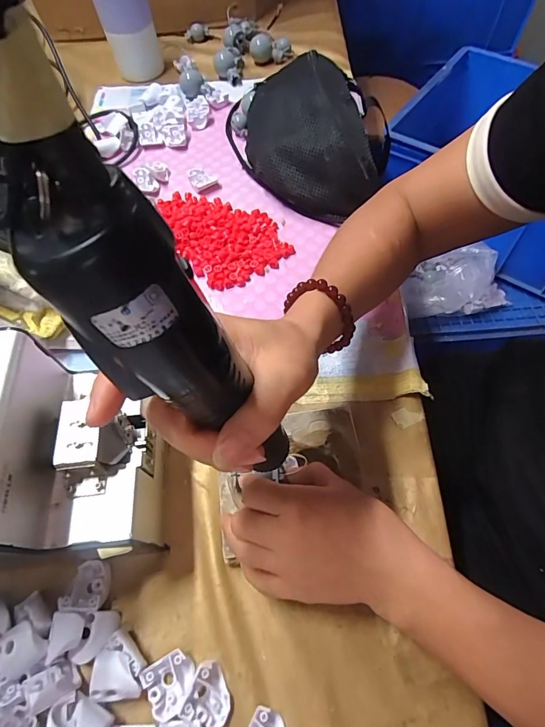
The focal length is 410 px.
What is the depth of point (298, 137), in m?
0.447
